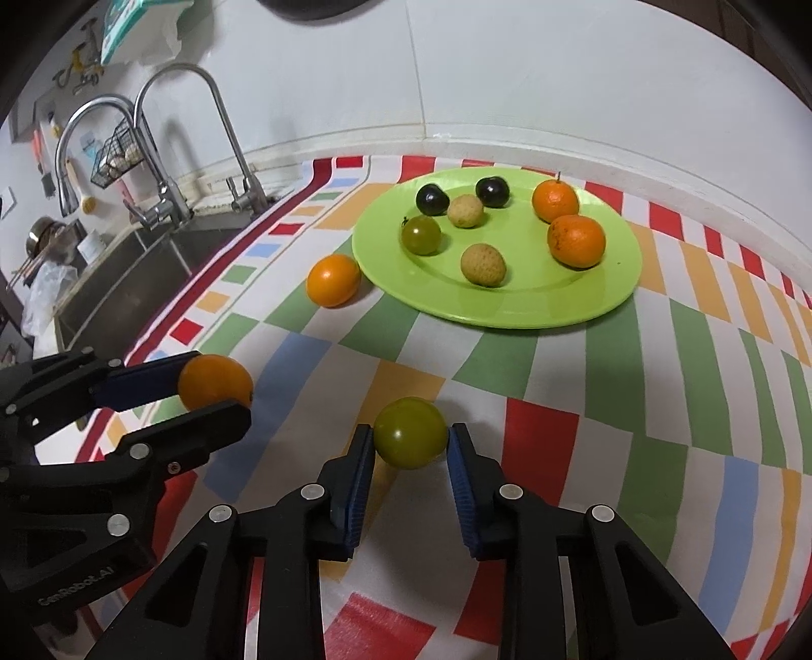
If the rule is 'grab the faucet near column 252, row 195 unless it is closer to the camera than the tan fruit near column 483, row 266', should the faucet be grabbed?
yes
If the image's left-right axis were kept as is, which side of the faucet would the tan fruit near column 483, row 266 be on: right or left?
right
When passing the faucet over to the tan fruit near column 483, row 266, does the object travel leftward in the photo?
no
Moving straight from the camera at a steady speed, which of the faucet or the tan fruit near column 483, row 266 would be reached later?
the faucet
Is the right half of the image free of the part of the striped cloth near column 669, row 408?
no
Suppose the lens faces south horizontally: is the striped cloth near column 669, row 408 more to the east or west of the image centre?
west
